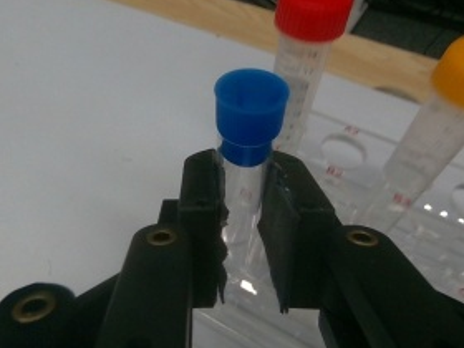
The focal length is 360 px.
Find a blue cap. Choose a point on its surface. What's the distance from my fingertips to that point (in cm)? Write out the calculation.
Where the fingertips would meet: at (233, 182), depth ≈ 11.2 cm
Blue cap: at (251, 88), depth ≈ 6.7 cm
Ahead = object depth - fingertip depth = 6.7 - 11.2 = -4.5 cm
Right of the fingertips ≈ 0.0 cm
Down from the fingertips ≈ -2.0 cm
Distance = √(ahead² + right² + down²) = √((-4.5)² + 0.0² + (-2.0)²) = 4.9 cm
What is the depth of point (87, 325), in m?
0.061
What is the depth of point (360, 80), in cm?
30.5
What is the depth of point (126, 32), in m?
0.310
